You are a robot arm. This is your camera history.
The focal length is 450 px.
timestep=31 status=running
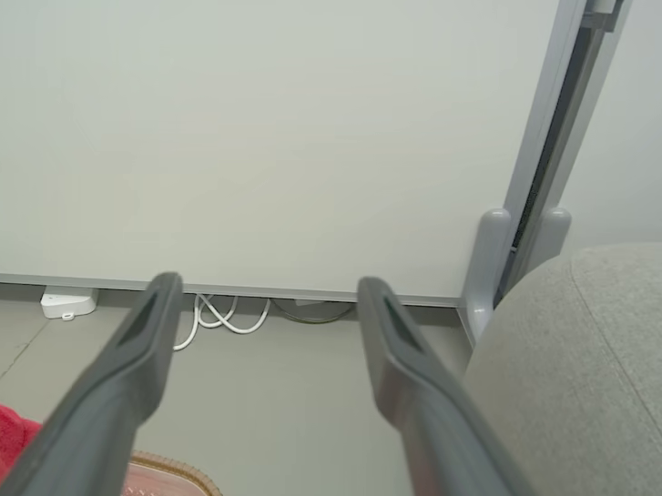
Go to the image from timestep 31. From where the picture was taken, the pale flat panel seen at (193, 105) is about 0.566 m away.
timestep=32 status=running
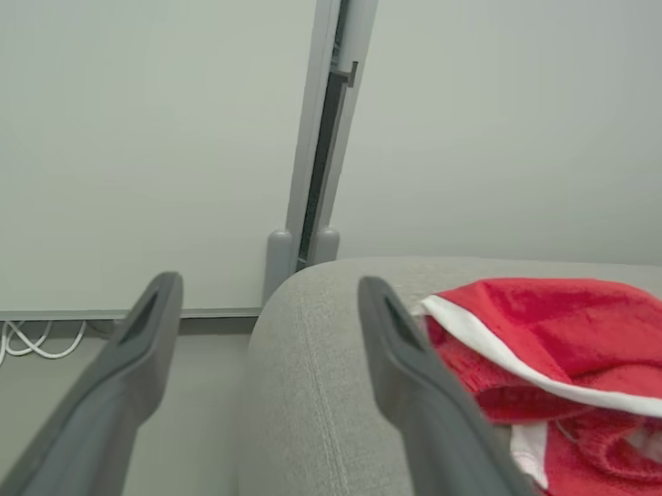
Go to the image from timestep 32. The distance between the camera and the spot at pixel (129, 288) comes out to 0.689 m.
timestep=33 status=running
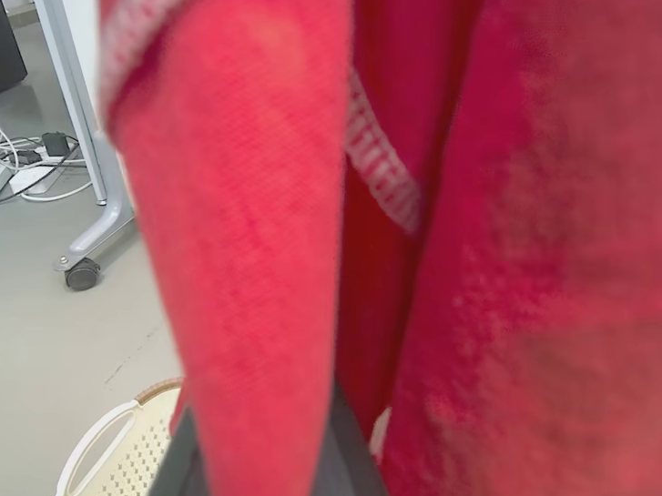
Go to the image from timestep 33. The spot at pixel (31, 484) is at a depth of 0.502 m.
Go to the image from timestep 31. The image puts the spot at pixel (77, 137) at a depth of 0.587 m.
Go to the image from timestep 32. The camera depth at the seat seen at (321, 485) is 0.262 m.
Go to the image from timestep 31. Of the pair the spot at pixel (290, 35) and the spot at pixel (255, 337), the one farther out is the spot at pixel (255, 337).
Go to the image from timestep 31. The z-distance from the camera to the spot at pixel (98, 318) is 0.753 m.
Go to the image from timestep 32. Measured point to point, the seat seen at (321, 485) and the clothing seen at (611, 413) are 0.164 m apart.
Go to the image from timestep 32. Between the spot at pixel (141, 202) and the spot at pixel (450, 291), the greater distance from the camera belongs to the spot at pixel (141, 202).
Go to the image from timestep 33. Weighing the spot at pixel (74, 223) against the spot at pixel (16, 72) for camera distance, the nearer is the spot at pixel (74, 223).
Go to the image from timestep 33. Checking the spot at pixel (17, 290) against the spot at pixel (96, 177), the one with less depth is the spot at pixel (17, 290).
